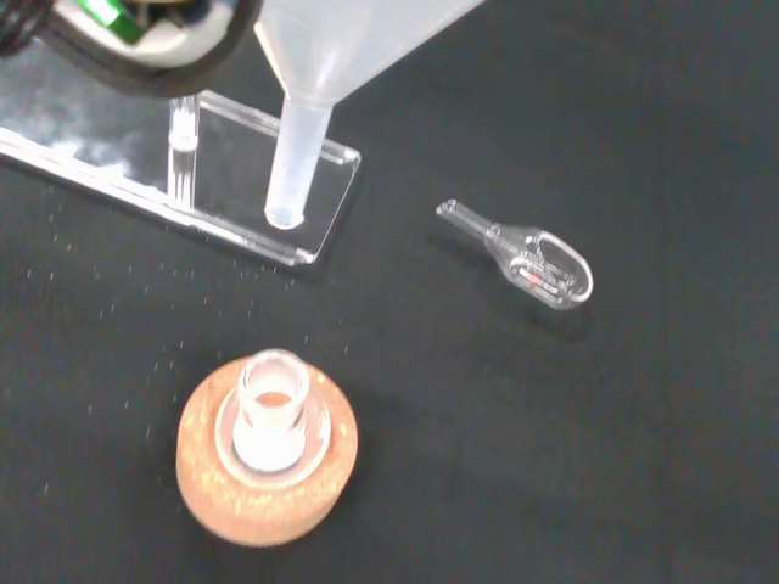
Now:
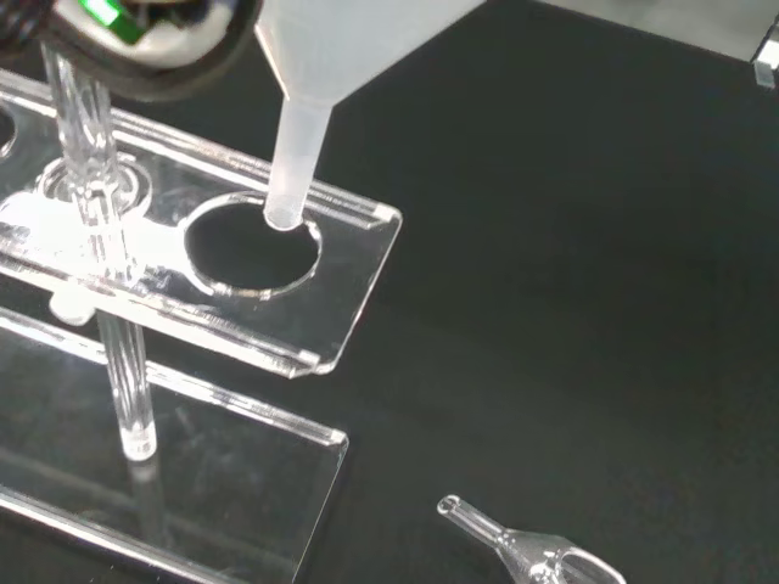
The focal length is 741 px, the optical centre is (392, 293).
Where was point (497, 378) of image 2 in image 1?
[482, 131]
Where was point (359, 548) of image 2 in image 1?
[372, 234]
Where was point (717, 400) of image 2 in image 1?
[663, 163]
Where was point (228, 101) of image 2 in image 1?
out of view
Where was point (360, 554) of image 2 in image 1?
[373, 238]
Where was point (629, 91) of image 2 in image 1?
out of view
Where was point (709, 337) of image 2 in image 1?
[658, 119]
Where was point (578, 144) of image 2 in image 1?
out of view
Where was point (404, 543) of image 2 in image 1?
[409, 235]
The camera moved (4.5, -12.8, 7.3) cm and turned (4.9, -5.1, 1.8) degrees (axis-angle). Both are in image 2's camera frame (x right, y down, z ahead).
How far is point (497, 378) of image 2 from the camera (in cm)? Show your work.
Match in image 1: (482, 131)
Lens distortion: small
With the camera's turn undone = (482, 131) rotated by (-4.9, 5.1, -1.8) degrees = (544, 191)
Disparity in y = 191 − 378 = -187 px
Pixels from centre = 191 − 293 = -102 px
Depth = (focal length × move down − pixels from centre × move ahead) / disparity = (741 × (-12.8) − (-102) × 7.3) / (-187) = (-9484.8 − (-744.6)) / (-187) = -8740.2 / (-187) = 46.7 cm
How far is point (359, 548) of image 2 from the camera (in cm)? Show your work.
Match in image 1: (372, 234)
Lens distortion: small
With the camera's turn undone = (372, 234) rotated by (-4.9, 5.1, -1.8) degrees = (437, 297)
Disparity in y = 297 − 548 = -251 px
Pixels from centre = 297 − 293 = 4 px
Depth = (focal length × move down − pixels from centre × move ahead) / disparity = (741 × (-12.8) − 4 × 7.3) / (-251) = (-9484.8 − 29.2) / (-251) = -9514 / (-251) = 37.9 cm
